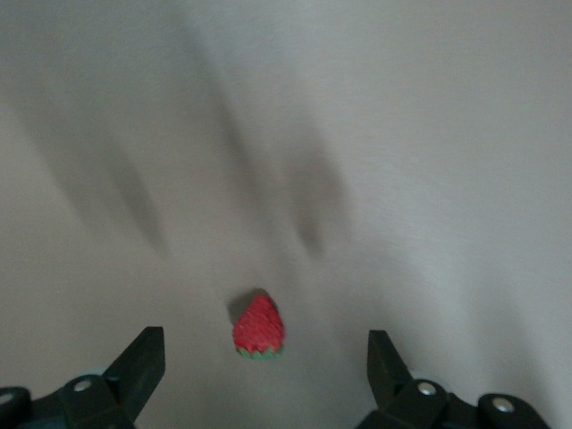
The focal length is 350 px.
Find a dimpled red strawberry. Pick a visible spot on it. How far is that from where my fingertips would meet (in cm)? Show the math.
Where the fingertips would meet: pixel (267, 349), depth ≈ 16.4 cm
Dimpled red strawberry: pixel (259, 330), depth ≈ 19.8 cm
Forward = object depth - fingertip depth = 19.8 - 16.4 = 3.4 cm
Right of the fingertips ≈ -0.6 cm
Down from the fingertips ≈ 0.2 cm
Total distance = √(forward² + right² + down²) = √(3.4² + (-0.6)² + 0.2²) = 3.5 cm
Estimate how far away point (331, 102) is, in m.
0.182
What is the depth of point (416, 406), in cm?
9.7
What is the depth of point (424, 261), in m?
0.205
